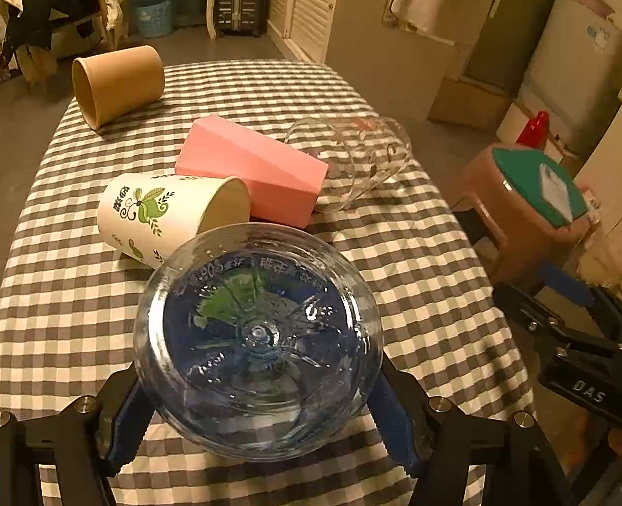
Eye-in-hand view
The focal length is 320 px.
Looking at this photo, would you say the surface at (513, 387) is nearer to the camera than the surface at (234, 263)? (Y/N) N
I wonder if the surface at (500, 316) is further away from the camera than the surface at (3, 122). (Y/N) N
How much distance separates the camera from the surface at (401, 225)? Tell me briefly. The distance from the camera to the surface at (401, 225) is 25.7cm.
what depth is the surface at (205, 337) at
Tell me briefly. The distance from the camera to the surface at (205, 337) is 8.3cm.
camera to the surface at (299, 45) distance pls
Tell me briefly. The estimated depth of the surface at (299, 45) from the camera is 148.4cm.
